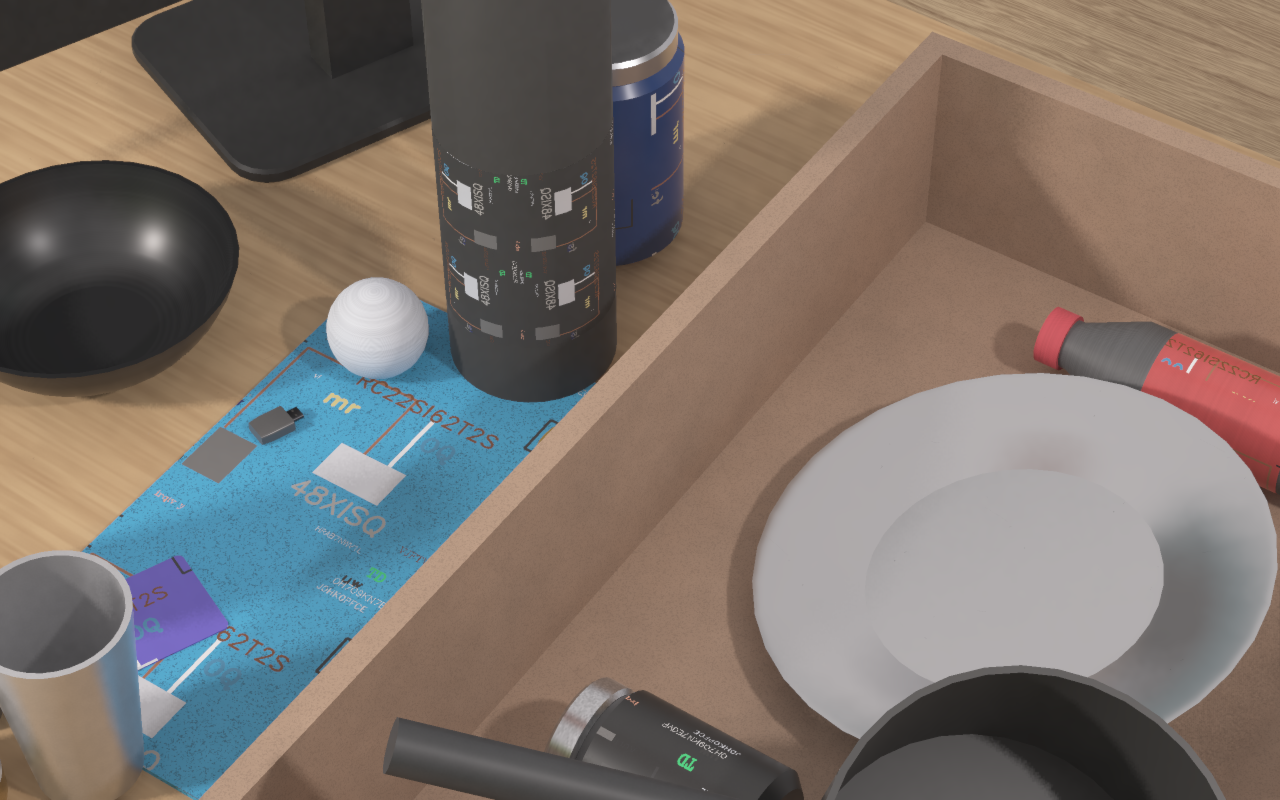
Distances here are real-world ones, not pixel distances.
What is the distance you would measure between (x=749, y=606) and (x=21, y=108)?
1.834 feet

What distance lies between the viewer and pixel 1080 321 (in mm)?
1309

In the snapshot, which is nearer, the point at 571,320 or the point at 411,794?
the point at 411,794

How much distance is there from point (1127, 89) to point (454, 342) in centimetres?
162.2

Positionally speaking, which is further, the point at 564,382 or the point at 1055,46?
the point at 1055,46

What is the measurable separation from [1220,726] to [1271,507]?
0.141m

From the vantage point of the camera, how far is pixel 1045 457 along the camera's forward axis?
1250 millimetres

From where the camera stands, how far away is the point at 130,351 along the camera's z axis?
1351 mm

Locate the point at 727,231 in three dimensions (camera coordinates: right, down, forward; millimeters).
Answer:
(48, -93, 1418)

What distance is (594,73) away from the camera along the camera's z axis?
1.193 m

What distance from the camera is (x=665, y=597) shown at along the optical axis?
123.4 centimetres

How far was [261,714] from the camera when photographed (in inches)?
46.76

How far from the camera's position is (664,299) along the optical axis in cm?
138.1

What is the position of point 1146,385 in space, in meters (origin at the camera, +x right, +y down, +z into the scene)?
(0.250, -0.007, 1.270)

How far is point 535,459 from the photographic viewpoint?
3.735 ft

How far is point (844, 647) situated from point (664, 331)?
168mm

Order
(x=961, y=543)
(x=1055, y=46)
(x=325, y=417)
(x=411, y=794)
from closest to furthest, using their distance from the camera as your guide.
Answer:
(x=411, y=794), (x=961, y=543), (x=325, y=417), (x=1055, y=46)
